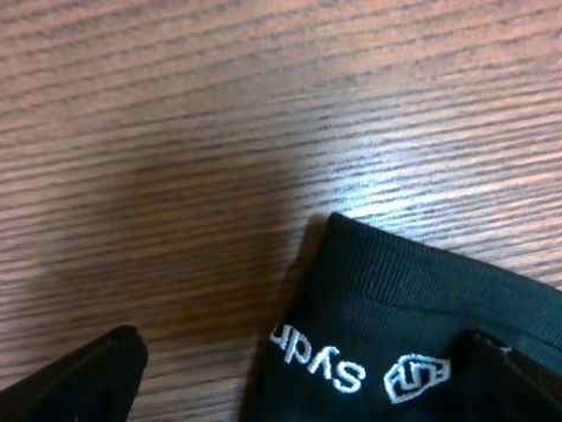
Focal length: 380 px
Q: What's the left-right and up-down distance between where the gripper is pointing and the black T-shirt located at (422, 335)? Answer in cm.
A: 3.1 centimetres right; 0.0 centimetres up.
